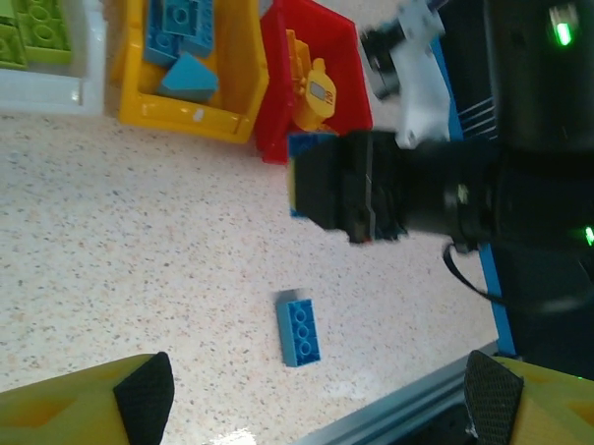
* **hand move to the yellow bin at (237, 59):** left 85mm, up 57mm and forward 351mm
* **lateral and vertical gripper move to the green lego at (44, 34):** left 218mm and up 78mm
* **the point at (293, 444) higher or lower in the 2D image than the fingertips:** lower
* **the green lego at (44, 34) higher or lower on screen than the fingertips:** higher
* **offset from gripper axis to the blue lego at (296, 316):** left 25mm and down 182mm
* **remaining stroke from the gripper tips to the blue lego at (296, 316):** 246mm
